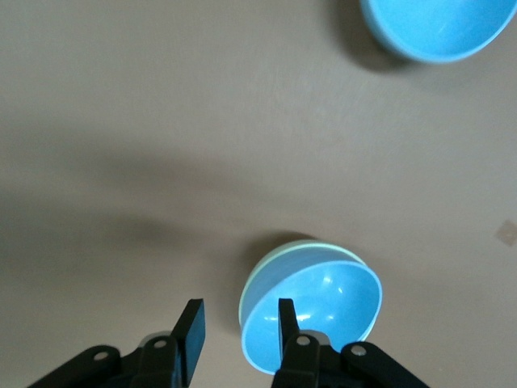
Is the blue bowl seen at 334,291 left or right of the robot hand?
Right.
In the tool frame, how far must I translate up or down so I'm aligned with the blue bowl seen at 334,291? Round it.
5 centimeters down.
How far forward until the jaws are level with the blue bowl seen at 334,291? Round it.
15 centimeters.
